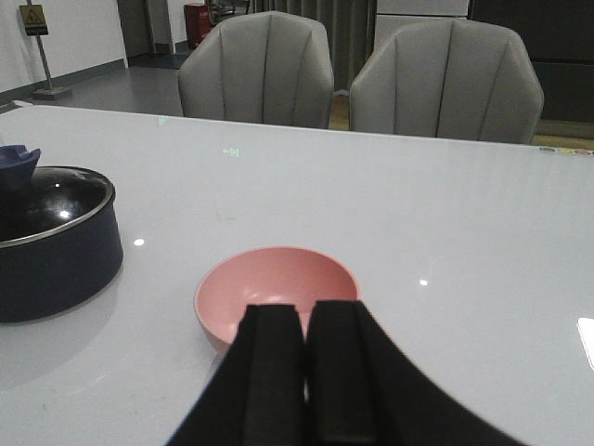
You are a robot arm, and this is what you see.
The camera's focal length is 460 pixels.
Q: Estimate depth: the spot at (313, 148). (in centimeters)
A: 82.9
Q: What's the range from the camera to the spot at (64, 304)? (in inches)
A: 17.1
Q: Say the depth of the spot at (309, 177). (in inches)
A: 28.3
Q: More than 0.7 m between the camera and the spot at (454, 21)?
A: Yes
